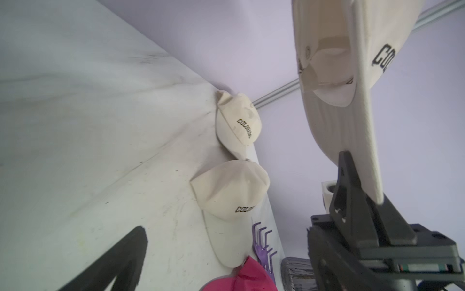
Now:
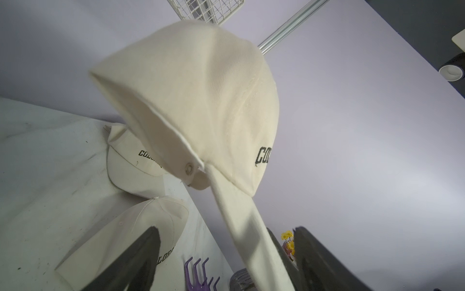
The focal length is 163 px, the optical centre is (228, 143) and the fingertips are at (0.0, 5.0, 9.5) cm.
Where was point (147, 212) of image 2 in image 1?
[245, 168]
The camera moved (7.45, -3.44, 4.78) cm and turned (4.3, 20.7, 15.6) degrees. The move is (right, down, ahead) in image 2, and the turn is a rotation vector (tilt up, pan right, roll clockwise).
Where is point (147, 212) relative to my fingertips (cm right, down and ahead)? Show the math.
Match in image 1: (245, 168)
Lens distortion: small
With the camera's turn undone = (245, 168) rotated by (-4.3, -20.7, -15.6) degrees = (194, 184)
Disparity in x = 194 - 147 = 47 px
Pixels from centre = 194 - 228 = -34 px
Depth = (focal length × move right - pixels from centre × move ahead) / disparity = (163 × 7.45 - (-34) × 4.78) / 47 = (1214.35 - (-162.52)) / 47 = 1376.87 / 47 = 29.3 cm
Right of the camera ≈ -14.6 cm
Down from the camera ≈ 11.6 cm
Offset = (right, down, depth) - fingertips = (-14.6, 11.6, 29.3) - (0.0, 5.0, 9.5) = (-14.6, 6.6, 19.8) cm
Is that point where the fingertips would close? no
